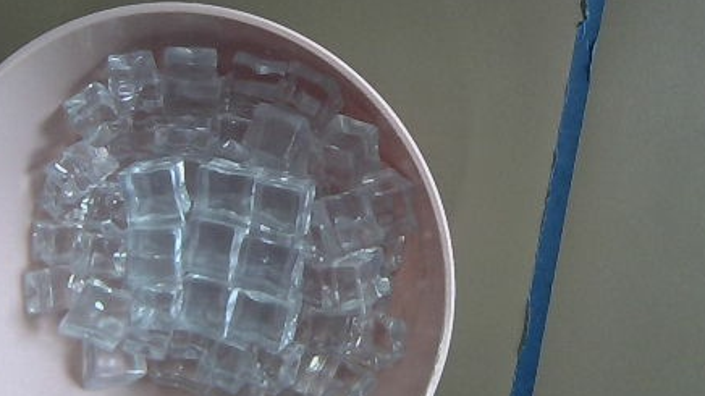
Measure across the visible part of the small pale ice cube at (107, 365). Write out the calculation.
Physical span ≈ 2.7 cm
Edges: (81, 365), (146, 365)
Span in pixels = 146 - 81 = 65 px
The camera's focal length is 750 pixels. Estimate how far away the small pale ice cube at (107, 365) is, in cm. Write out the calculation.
Distance = focal length × physical span / span in pixels = 750 × 2.7 / 65 = 31.2 cm
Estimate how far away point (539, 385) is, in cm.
36.2
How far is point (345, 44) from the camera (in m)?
0.358
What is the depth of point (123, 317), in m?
0.317
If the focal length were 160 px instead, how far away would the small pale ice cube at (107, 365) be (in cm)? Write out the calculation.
Distance = focal length × physical span / span in pixels = 160 × 2.7 / 65 = 6.6 cm
